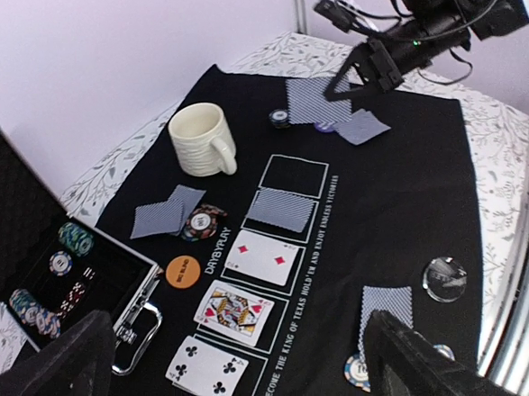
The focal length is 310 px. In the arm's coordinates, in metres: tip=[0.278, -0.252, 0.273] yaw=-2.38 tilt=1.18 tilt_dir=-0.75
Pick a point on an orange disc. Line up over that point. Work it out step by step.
Orange disc: pixel (183, 270)
Spot straight below the gripper: (275, 381)
Error right in the image ≈ -0.117 m
Error up in the image ≈ 0.149 m
Image right, in the arm's axes = (cos(yaw), sin(yaw)) = (cos(-2.38), sin(-2.38)) = (-0.724, -0.690)
Image up, in the arm's axes = (-sin(yaw), cos(yaw)) = (0.690, -0.724)
Move = error right * image right + error up * image up = -0.117 * (-0.724, -0.690) + 0.149 * (0.690, -0.724) = (0.188, -0.027) m
New position = tip + move = (0.278, -0.252) + (0.188, -0.027) = (0.466, -0.279) m
Distance to move = sqrt(0.188^2 + (-0.027)^2) = 0.190 m
Lined up before moving (within 0.02 m)? 0.190 >= 0.02, so no
